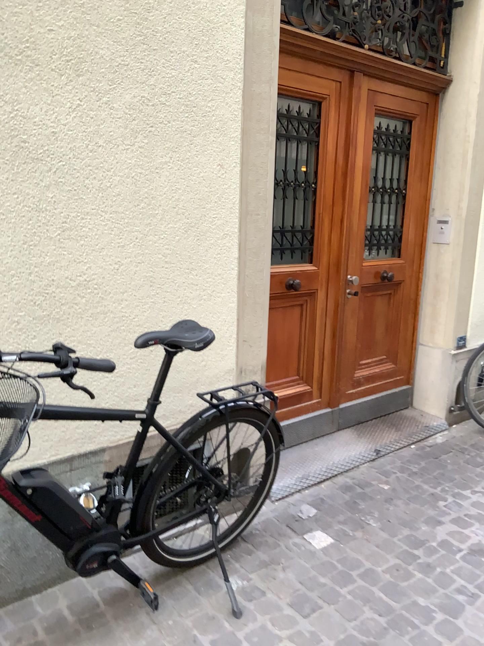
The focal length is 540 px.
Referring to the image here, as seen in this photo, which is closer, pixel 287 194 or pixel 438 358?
pixel 287 194

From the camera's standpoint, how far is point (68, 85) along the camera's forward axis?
5.80 feet

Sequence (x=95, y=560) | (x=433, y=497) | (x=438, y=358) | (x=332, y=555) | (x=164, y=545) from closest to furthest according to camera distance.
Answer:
1. (x=95, y=560)
2. (x=164, y=545)
3. (x=332, y=555)
4. (x=433, y=497)
5. (x=438, y=358)

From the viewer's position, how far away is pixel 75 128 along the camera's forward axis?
1808 mm

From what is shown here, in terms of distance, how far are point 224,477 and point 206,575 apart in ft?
1.25

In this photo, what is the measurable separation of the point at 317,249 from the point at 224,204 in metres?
0.98

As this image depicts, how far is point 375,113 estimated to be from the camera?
10.4 feet

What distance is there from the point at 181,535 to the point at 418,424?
6.27 ft

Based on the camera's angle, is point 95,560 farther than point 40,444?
No

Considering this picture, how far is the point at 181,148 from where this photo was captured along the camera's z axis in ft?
6.81

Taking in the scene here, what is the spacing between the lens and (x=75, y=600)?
1.97m

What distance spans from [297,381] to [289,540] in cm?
101

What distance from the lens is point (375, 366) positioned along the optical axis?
3.63 metres

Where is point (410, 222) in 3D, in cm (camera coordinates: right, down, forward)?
(111, -65, 356)

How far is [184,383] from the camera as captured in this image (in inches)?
90.1

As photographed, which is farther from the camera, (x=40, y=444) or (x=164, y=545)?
(x=164, y=545)

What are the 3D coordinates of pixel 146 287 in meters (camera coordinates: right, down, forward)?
(-0.37, -0.13, 2.09)

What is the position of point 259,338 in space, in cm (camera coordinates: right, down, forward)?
(8, 8, 251)

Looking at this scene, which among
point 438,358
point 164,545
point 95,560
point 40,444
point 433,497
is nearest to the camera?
point 95,560

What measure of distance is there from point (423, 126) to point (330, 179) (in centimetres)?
92

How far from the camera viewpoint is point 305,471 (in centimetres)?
288

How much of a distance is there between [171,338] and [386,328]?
228 cm

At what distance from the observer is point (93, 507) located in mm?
1772
